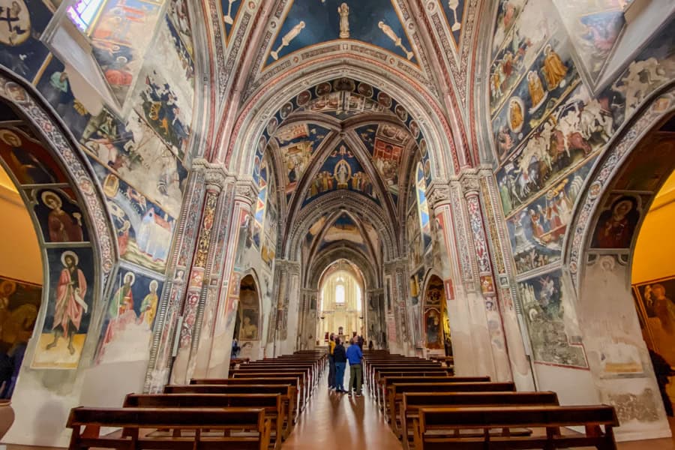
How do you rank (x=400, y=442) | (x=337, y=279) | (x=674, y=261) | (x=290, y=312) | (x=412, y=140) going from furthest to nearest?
1. (x=337, y=279)
2. (x=290, y=312)
3. (x=412, y=140)
4. (x=674, y=261)
5. (x=400, y=442)

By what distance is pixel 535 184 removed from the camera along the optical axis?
6566 mm

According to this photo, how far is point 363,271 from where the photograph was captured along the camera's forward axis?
30016 millimetres

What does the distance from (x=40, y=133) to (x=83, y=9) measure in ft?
8.84

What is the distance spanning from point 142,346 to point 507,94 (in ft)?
35.2

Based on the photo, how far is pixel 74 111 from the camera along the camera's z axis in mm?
4652

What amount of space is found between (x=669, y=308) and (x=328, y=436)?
27.3ft

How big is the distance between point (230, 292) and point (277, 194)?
952 centimetres

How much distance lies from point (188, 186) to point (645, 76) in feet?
31.5

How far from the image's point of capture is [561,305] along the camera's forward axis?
18.8 ft

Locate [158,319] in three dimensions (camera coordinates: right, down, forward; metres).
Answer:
(-4.13, 2.17, 6.76)

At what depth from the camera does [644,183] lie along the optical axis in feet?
15.4

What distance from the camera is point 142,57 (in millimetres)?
6324

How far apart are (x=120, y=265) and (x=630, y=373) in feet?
29.9

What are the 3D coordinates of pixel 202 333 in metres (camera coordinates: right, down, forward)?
(-3.61, 2.89, 7.80)

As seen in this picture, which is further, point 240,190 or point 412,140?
point 412,140

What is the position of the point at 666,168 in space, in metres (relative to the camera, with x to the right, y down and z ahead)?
(5.12, -0.88, 4.56)

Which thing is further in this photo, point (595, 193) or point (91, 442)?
point (595, 193)

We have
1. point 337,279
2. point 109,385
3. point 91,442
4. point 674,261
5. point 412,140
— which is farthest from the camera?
point 337,279

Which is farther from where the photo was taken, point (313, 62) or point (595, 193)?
point (313, 62)

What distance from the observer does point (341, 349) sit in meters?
8.73

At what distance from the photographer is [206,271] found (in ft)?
27.1

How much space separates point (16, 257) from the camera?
715 cm
